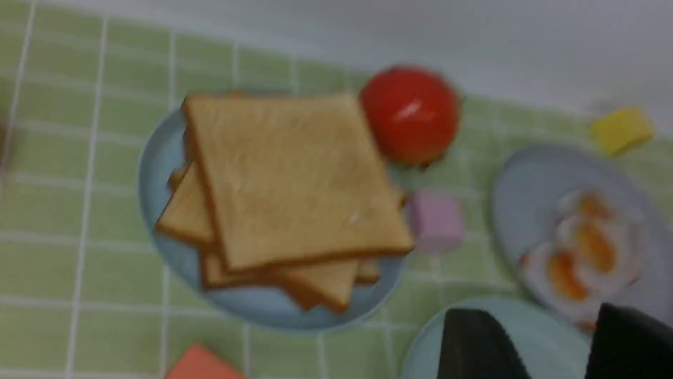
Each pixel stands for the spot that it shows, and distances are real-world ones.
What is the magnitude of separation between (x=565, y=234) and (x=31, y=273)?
37.1cm

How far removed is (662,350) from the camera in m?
0.100

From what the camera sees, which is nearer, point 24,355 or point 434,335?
point 24,355

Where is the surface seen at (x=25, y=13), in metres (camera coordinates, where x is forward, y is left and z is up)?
(0.404, 0.199, 0.113)

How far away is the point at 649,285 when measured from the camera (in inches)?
20.23

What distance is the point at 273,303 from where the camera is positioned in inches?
14.54

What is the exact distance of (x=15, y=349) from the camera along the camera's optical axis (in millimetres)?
307

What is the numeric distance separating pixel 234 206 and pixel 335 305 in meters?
0.080

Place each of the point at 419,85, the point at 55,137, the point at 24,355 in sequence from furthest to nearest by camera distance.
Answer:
the point at 419,85
the point at 55,137
the point at 24,355

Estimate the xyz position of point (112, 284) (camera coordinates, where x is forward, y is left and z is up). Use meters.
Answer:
(0.342, 0.122, -0.052)

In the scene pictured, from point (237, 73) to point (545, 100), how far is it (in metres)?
0.286

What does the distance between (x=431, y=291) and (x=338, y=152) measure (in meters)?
0.117

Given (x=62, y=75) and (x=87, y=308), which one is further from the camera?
(x=62, y=75)

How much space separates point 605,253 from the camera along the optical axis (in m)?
0.502

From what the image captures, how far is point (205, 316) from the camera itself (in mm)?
356

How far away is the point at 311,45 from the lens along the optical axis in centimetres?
49.5

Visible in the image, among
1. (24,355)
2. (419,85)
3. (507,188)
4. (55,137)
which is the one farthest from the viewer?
(507,188)

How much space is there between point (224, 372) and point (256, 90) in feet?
0.696

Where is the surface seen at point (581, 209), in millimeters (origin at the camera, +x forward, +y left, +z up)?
(520, -192, -16)

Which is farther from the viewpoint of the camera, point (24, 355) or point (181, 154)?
point (181, 154)

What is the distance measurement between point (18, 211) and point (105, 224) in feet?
0.150

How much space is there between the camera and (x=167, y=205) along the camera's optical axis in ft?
1.122

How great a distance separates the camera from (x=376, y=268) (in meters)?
0.388
